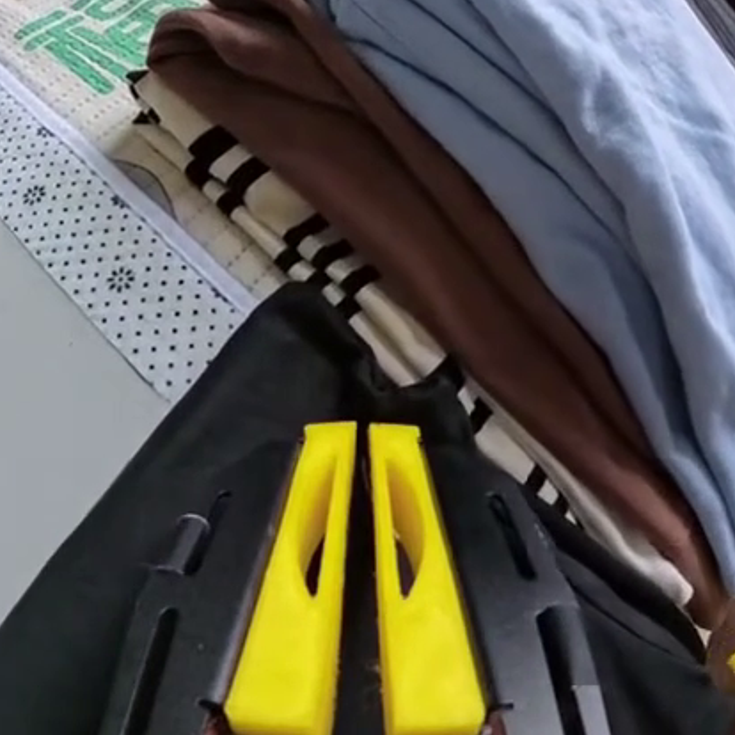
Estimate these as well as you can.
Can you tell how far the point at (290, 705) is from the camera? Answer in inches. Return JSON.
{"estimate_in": 2.3}
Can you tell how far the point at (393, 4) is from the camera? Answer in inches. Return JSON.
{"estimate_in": 7.1}
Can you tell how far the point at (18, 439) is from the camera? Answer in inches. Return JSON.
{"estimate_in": 6.0}
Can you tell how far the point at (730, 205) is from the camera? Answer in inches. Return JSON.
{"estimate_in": 8.4}
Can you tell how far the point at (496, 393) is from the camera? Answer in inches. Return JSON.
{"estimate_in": 8.2}
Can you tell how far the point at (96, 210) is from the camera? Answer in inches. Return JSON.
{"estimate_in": 7.7}
